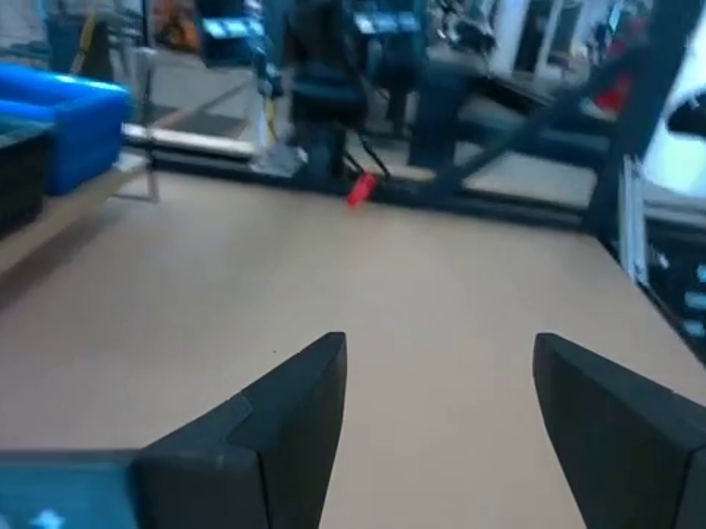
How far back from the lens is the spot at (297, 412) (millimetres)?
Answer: The spot at (297, 412) has a depth from the camera of 71 mm.
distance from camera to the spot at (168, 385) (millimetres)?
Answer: The distance between the lens and the spot at (168, 385) is 298 mm.
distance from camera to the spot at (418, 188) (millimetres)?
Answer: In camera coordinates, the spot at (418, 188) has a depth of 583 mm.
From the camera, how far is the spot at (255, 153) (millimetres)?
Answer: The spot at (255, 153) appears at a camera distance of 637 mm.
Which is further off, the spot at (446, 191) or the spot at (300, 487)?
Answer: Comparing the spot at (300, 487) and the spot at (446, 191), the more distant object is the spot at (446, 191).
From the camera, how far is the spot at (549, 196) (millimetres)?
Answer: Judging by eye, the spot at (549, 196) is 633 mm from the camera.
